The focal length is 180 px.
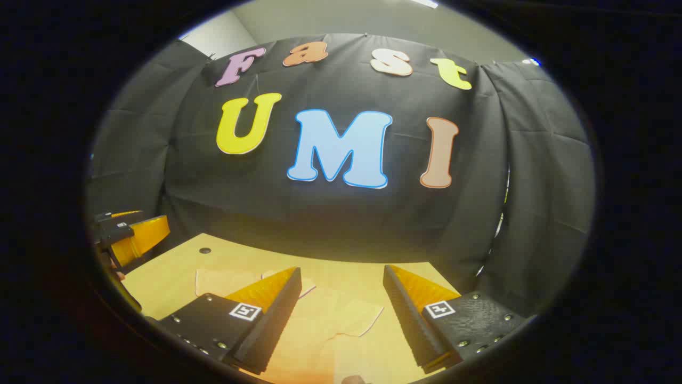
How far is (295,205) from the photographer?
0.58 m

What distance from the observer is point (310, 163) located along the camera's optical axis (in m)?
0.55

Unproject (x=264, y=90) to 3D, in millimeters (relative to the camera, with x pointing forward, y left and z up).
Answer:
(522, 323, 499)

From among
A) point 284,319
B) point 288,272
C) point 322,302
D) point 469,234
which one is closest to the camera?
point 284,319

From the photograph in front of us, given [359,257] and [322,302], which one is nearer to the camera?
[322,302]

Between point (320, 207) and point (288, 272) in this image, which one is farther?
point (320, 207)

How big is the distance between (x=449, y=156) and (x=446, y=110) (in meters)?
0.22

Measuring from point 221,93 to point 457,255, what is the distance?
1379mm

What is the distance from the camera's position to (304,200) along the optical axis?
575mm

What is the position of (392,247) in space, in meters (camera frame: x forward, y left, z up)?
(0.611, -0.199, -0.222)

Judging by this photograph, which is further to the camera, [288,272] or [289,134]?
[289,134]

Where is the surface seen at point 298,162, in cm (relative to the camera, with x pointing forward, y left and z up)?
(55.5, 14.5, 13.0)

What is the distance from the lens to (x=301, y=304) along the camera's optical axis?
0.35m

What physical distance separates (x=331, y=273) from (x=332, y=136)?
0.53 m

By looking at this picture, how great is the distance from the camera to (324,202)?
574 millimetres

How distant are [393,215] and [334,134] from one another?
378 mm

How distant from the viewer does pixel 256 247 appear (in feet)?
2.00

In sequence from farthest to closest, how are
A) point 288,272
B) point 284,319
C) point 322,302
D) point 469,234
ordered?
point 469,234 > point 322,302 > point 288,272 > point 284,319

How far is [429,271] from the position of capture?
1.796ft

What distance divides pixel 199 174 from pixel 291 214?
0.50 m

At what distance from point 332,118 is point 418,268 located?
0.72 m

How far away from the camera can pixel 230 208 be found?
581 millimetres

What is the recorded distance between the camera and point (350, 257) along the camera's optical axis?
0.62 meters
